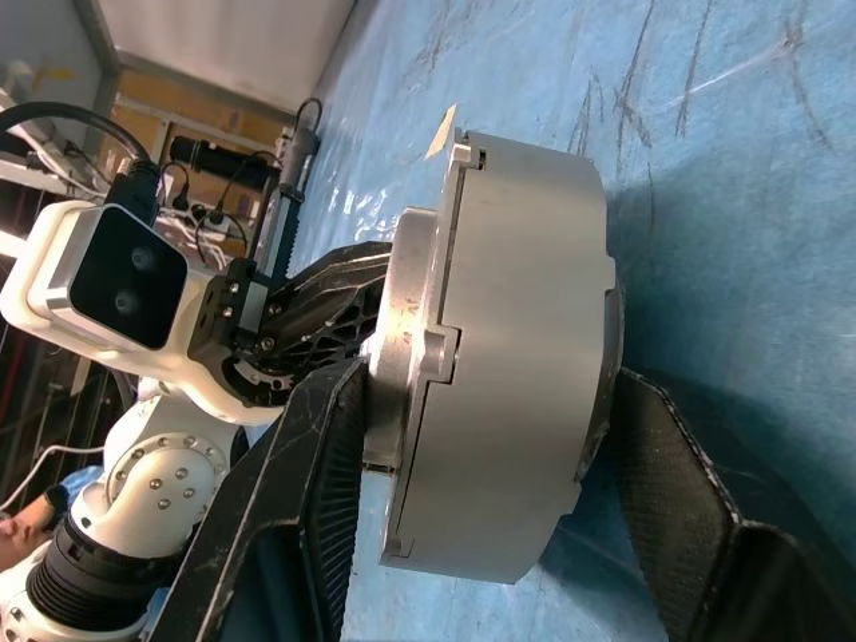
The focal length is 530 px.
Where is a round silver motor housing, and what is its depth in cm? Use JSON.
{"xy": [498, 340], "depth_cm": 8.0}
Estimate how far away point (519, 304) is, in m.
0.083
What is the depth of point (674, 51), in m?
0.120
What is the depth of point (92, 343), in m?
0.174
